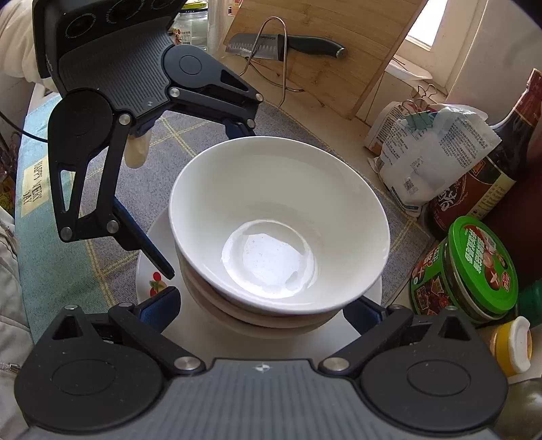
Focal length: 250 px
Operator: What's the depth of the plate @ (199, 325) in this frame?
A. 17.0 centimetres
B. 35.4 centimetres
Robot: A.
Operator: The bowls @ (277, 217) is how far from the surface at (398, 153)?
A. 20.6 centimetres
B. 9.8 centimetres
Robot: A.
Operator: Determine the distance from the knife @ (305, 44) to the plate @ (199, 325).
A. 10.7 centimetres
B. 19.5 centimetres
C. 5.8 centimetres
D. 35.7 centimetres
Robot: D.
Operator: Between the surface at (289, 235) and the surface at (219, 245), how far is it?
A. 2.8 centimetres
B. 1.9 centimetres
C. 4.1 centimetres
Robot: C.
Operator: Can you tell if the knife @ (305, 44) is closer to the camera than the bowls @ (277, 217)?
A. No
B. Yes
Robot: A.
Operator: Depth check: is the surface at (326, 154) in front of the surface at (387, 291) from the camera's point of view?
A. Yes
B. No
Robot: A.
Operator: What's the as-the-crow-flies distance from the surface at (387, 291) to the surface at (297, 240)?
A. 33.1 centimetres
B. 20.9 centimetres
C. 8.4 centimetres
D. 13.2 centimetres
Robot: D.
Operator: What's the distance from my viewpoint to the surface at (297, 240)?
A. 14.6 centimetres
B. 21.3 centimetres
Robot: A.
